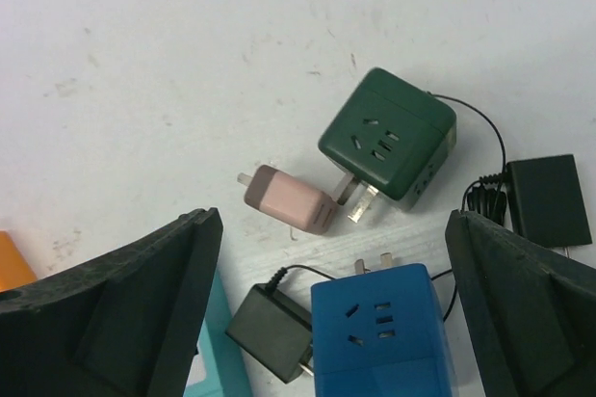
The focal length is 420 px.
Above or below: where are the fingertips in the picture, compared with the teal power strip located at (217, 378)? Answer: Above
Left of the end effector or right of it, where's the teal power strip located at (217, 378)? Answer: Left
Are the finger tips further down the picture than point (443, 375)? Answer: No
